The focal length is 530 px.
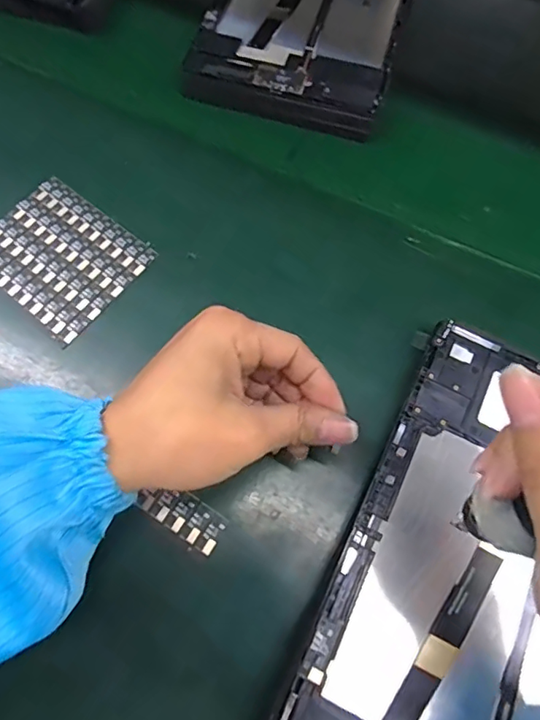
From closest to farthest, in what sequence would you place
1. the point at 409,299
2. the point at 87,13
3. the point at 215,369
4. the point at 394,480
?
the point at 215,369
the point at 394,480
the point at 409,299
the point at 87,13

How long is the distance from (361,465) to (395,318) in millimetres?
97

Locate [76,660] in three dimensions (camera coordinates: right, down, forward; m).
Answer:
(-0.095, 0.146, 0.273)

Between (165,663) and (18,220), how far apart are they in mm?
275

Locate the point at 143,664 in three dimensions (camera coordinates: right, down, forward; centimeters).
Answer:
(-6.2, 14.8, 27.4)

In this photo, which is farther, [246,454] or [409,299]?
[409,299]

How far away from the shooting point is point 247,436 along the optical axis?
228 mm

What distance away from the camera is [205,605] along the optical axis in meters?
0.283

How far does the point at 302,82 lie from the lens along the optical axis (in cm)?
36.6

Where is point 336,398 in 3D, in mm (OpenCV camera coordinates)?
(32, 18, 257)

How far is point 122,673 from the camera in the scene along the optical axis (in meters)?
0.273

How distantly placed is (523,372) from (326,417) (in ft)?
0.352

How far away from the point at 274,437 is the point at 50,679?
6.46 inches

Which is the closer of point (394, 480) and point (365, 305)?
point (394, 480)

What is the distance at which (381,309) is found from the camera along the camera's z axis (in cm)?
34.7

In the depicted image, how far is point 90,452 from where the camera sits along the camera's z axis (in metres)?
0.210

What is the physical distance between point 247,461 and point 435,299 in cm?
18.0

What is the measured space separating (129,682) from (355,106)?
1.219 ft

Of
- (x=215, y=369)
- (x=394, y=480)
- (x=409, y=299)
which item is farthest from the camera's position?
(x=409, y=299)

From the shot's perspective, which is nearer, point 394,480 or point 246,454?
point 246,454

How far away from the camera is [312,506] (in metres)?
0.308

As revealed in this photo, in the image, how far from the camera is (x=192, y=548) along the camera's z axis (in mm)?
291

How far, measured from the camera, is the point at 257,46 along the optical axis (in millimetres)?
379
